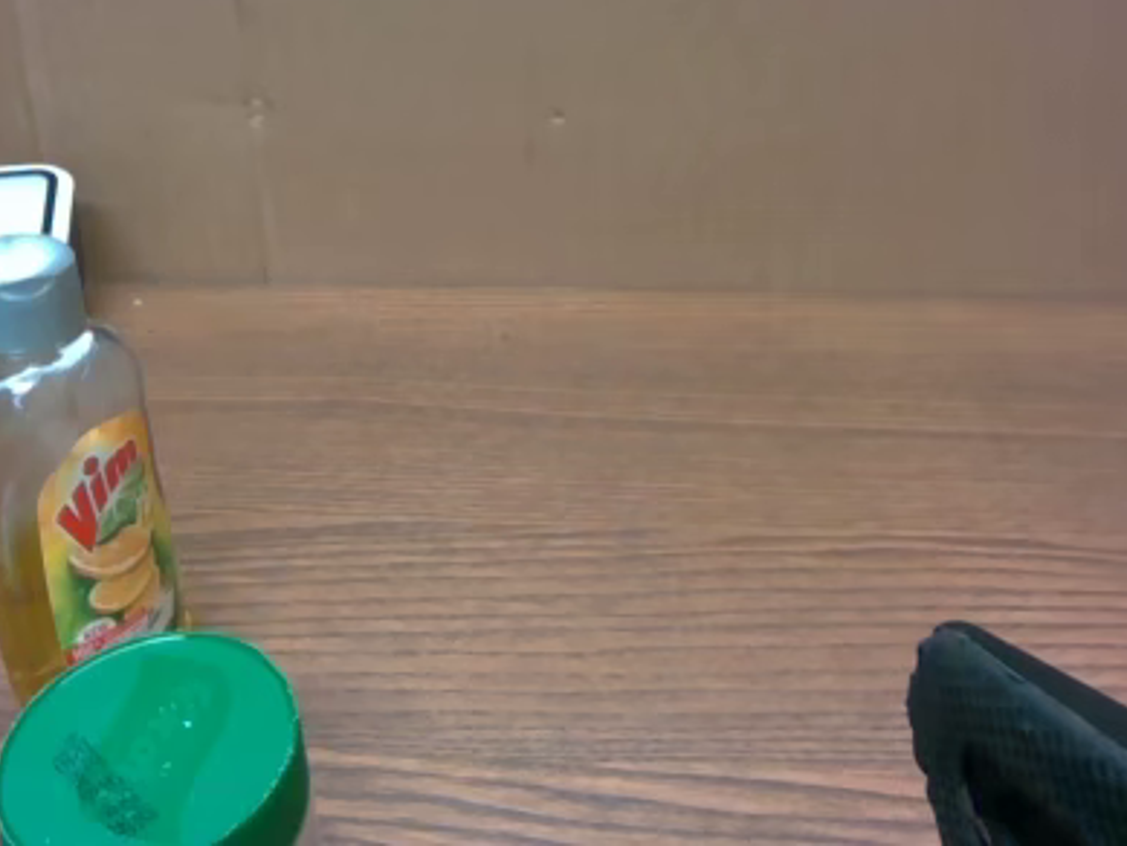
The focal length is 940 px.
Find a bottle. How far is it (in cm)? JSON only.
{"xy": [50, 424], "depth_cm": 26.2}
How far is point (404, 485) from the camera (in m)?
0.43
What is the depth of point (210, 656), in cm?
23.0
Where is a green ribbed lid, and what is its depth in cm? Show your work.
Position in the image: (154, 748)
Opposite edges: (7, 740), (299, 740)
Size in the image = 299 - 7 = 292 px
True size ≈ 6.5 cm
Distance from the camera = focal length × true size / size in the image = 940 × 6.5 / 292 = 20.9 cm
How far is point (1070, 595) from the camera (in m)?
0.36
